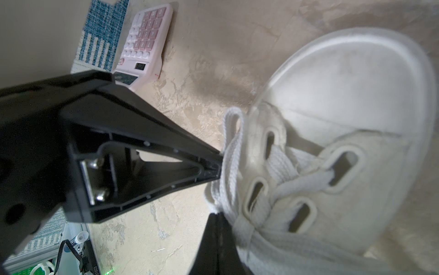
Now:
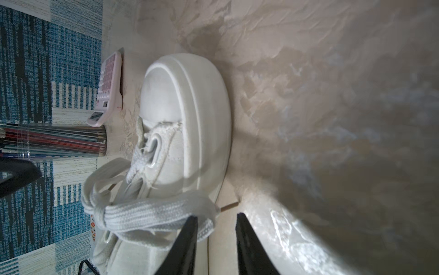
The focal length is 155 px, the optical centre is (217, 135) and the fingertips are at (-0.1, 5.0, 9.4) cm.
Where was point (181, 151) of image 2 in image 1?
[394, 180]
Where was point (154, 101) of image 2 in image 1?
[355, 95]
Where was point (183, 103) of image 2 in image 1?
[426, 110]
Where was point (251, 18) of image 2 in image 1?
out of view
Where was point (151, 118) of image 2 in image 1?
[333, 118]
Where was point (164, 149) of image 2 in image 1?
[370, 171]
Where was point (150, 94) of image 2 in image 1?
[346, 83]
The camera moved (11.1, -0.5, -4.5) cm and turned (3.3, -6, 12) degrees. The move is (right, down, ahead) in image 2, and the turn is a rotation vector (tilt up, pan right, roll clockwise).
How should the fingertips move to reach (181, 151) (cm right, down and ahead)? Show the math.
Match in image 1: (394, 180)
Lens distortion: small
Corrected for the turn = (394, 180) rotated by (-3.3, 6, -12) degrees = (447, 151)
Parallax in x = 447 - 181 = 266 px
Pixels from centre = 447 - 217 = 230 px
Depth = (focal length · move right - pixels from centre · move ahead) / parallax = (155 · 11.1 - 230 · (-4.5)) / 266 = (1720.5 - (-1035)) / 266 = 2755.5 / 266 = 10.4 cm
Right of the camera = (x - centre x) · depth / focal length = (181 - 217) · 10.4 / 155 = -2.4 cm
Down from the camera = (y - centre y) · depth / focal length = (151 - 135) · 10.4 / 155 = 1.1 cm
From the fingertips = (right, down, depth) - fingertips = (-2.4, 1.1, 10.4) - (-0.1, 5.0, 9.4) = (-2.3, -3.9, 1.0) cm
Would closing now pinch that exact spot? no
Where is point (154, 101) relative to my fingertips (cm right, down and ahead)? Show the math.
Match in image 1: (355, 95)
Lens distortion: small
Corrected for the turn = (355, 95) rotated by (-3.3, 6, -12) degrees = (372, 69)
Parallax in x = 372 - 154 = 218 px
Pixels from centre = 372 - 217 = 155 px
Depth = (focal length · move right - pixels from centre · move ahead) / parallax = (155 · 11.1 - 155 · (-4.5)) / 218 = (1720.5 - (-697.5)) / 218 = 2418 / 218 = 11.1 cm
Right of the camera = (x - centre x) · depth / focal length = (154 - 217) · 11.1 / 155 = -4.5 cm
Down from the camera = (y - centre y) · depth / focal length = (101 - 135) · 11.1 / 155 = -2.4 cm
From the fingertips = (right, down, depth) - fingertips = (-4.5, -2.4, 11.1) - (-0.1, 5.0, 9.4) = (-4.4, -7.4, 1.7) cm
Would closing now pinch that exact spot? no
